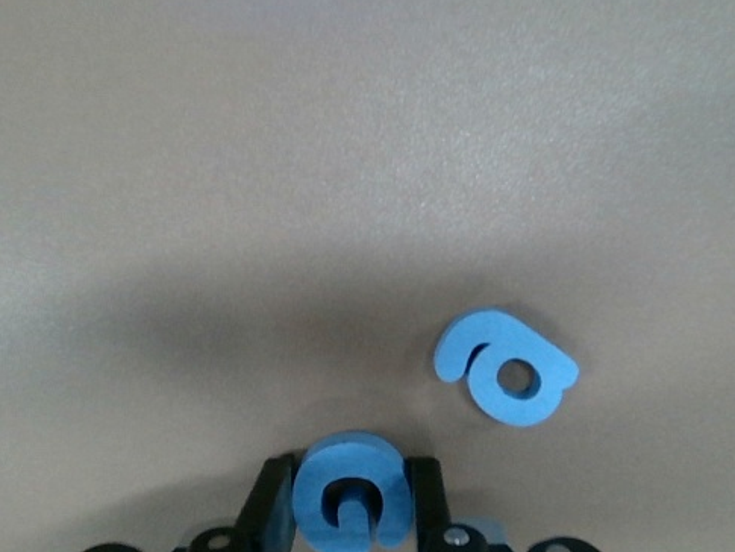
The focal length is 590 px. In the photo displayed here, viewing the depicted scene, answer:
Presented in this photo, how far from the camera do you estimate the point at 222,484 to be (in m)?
0.158

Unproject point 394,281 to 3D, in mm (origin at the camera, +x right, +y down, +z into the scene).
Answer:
(7, 1, 151)

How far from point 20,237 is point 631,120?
16.0cm

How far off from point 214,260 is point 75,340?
4.4cm

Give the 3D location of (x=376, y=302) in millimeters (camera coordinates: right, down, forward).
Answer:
(2, 7, 151)

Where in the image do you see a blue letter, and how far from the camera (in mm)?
(347, 499), 148 mm

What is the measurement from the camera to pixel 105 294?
15.6cm

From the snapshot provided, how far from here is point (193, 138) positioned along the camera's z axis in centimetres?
15.1

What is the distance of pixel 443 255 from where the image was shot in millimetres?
149

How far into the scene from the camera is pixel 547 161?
0.145 metres

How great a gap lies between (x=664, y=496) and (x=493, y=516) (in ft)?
0.148

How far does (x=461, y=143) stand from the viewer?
0.481 feet

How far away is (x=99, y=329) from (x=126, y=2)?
3.32 inches

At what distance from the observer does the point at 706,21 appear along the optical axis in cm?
14.0

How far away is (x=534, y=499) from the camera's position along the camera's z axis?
0.153 metres
